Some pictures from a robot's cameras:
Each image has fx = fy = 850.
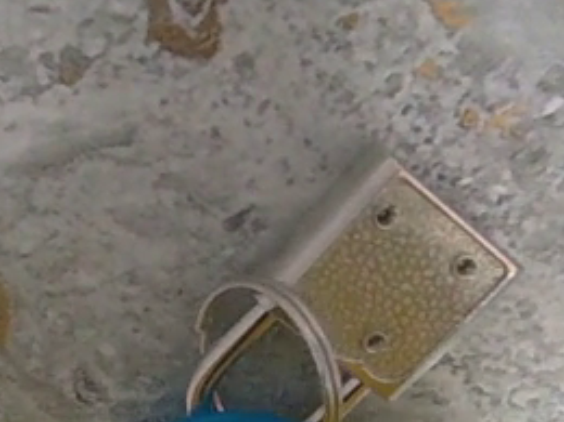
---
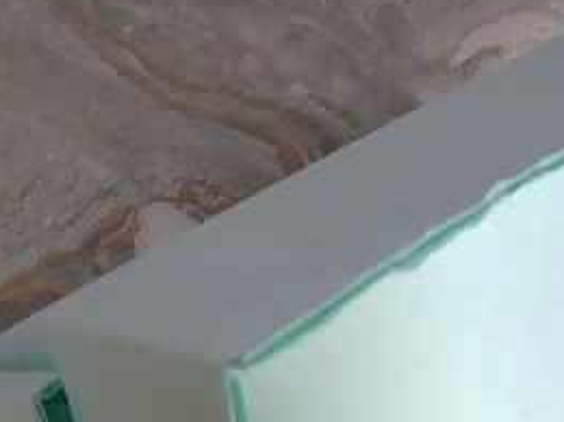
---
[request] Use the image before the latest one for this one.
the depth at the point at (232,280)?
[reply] Looks like 8.1 cm.
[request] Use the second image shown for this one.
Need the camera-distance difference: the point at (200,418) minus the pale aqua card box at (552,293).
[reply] Approximately -3.7 cm.
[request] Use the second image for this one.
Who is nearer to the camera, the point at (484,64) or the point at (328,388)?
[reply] It's the point at (328,388).
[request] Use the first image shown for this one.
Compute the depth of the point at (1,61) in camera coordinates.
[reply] Roughly 7.3 cm from the viewpoint.
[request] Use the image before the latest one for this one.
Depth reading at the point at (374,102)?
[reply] 7.8 cm, roughly.
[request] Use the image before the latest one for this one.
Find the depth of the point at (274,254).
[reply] I'd say 8.1 cm.
